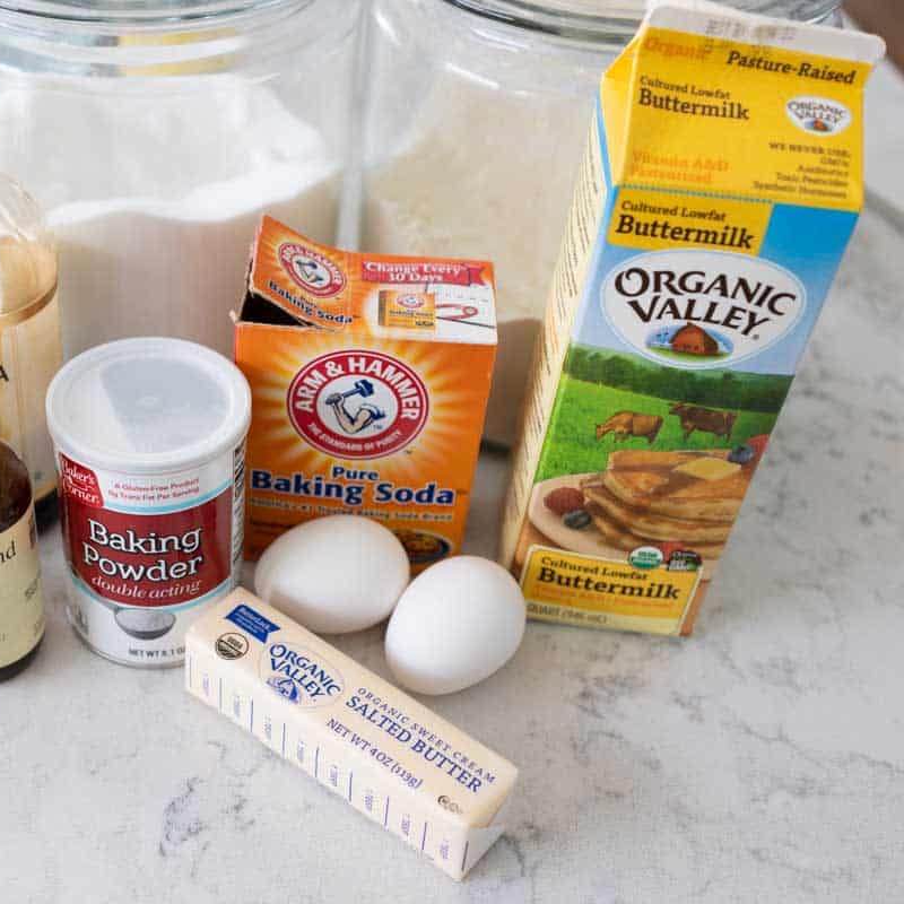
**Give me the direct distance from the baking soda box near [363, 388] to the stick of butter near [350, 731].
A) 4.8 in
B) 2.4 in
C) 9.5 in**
A)

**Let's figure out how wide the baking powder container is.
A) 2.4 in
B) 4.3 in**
A)

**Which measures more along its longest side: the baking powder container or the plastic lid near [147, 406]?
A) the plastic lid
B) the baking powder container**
B)

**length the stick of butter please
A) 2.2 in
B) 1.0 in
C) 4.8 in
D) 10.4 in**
C)

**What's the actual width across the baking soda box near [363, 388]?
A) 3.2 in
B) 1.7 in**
A)

